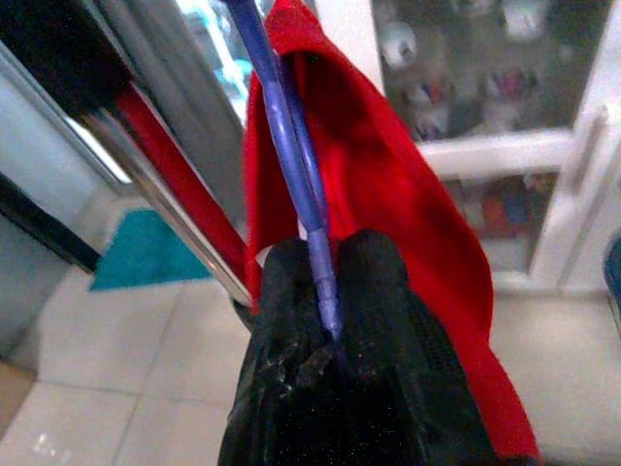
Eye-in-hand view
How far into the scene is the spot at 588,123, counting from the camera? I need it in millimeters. 487 millimeters or so.
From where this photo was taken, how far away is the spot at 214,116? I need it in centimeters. About 85.5 centimeters.
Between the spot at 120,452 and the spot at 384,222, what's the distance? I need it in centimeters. Around 101.9 centimeters, point to point.
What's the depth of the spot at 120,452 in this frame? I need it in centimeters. 88.2 centimeters from the camera.
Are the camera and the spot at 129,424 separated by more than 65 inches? No.
